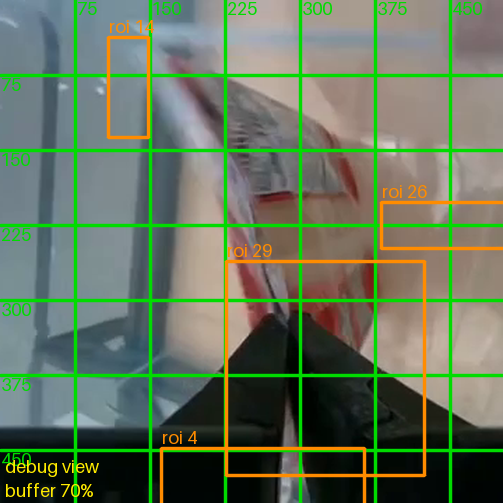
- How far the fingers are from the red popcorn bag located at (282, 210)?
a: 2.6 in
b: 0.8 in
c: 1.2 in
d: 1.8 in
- c
